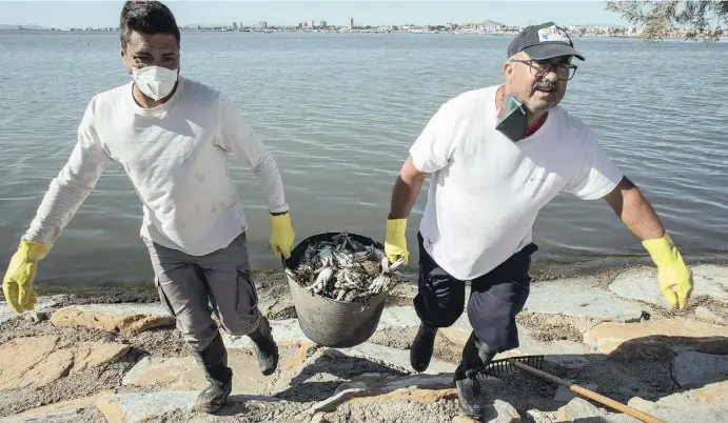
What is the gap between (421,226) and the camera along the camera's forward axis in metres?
3.35

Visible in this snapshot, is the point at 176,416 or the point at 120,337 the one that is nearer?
the point at 176,416

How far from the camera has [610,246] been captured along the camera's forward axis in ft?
23.4

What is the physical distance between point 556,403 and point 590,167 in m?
1.44

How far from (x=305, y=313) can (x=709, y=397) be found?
245 cm

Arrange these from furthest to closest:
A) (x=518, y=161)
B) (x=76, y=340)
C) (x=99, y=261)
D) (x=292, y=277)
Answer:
(x=99, y=261) → (x=76, y=340) → (x=292, y=277) → (x=518, y=161)

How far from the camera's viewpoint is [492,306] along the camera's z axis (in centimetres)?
310

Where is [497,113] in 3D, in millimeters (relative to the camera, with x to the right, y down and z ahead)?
(635, -467, 2750)

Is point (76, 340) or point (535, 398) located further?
point (76, 340)

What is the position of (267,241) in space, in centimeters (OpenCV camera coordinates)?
(-117, 36, 698)

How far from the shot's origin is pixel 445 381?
3.56 meters

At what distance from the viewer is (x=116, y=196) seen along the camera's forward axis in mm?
8094

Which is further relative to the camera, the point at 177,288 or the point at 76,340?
the point at 76,340

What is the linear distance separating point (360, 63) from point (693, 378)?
103 feet

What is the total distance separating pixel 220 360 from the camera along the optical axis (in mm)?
3293

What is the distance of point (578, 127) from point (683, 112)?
15.0 m

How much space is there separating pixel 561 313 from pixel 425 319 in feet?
6.09

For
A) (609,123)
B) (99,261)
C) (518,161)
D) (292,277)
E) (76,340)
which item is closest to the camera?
(518,161)

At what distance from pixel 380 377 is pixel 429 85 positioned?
18.2 m

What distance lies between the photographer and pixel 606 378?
12.6 feet

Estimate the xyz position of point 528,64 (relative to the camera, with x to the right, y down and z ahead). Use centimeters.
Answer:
(76, -68, 267)

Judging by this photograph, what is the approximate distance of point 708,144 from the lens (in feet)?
38.5

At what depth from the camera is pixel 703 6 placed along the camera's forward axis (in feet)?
38.6
